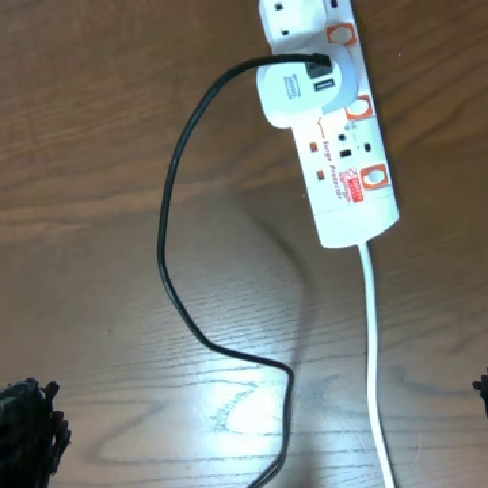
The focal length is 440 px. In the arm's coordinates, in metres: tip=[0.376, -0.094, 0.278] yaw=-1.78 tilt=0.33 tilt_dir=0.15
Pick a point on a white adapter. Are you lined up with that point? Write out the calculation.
White adapter: at (317, 100)
Going straight down, the gripper lands at: (294, 244)
Offset right in the image ≈ 0.016 m
Offset up in the image ≈ 0.107 m
Image right, in the arm's axes = (cos(yaw), sin(yaw)) = (cos(-1.78), sin(-1.78)) = (-0.208, -0.978)
Image up, in the arm's axes = (-sin(yaw), cos(yaw)) = (0.978, -0.208)
Move = offset right × image right + offset up × image up = 0.016 × (-0.208, -0.978) + 0.107 × (0.978, -0.208) = (0.101, -0.038) m
Goal = tip + move = (0.376, -0.094) + (0.101, -0.038) = (0.477, -0.132) m
Length of the move = √(0.101² + (-0.038)²) = 0.108 m
Lined up (within 0.02 m)? 0.108 ≥ 0.02, so no
